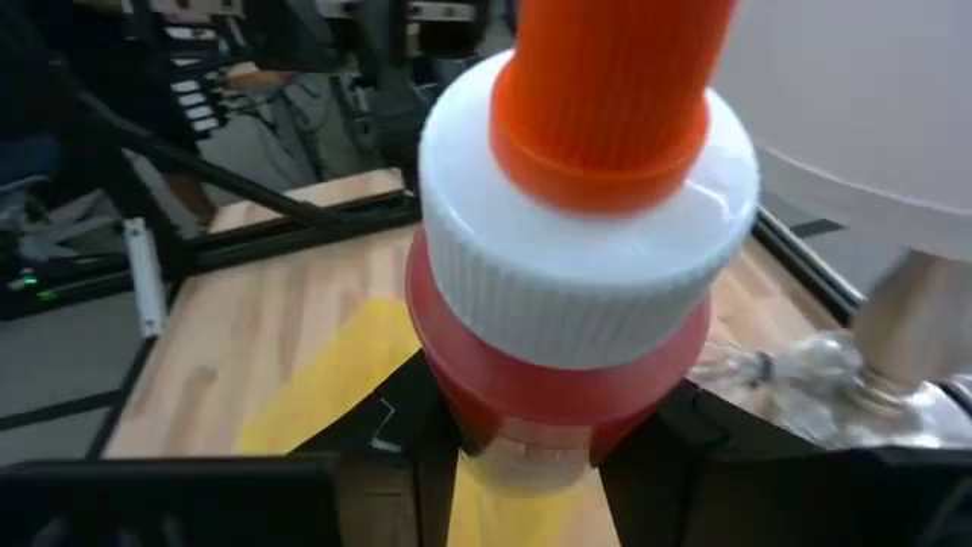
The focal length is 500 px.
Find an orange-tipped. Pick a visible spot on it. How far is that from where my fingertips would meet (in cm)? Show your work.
Where the fingertips would meet: at (530, 355), depth ≈ 10.9 cm
Orange-tipped: at (599, 104), depth ≈ 3.6 cm
Ahead = object depth - fingertip depth = 3.6 - 10.9 = -7.3 cm
Right of the fingertips ≈ -0.2 cm
Down from the fingertips ≈ -3.1 cm
Distance = √(ahead² + right² + down²) = √((-7.3)² + (-0.2)² + (-3.1)²) = 7.9 cm
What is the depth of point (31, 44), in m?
0.494
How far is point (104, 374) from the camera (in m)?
1.850
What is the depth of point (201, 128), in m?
1.648
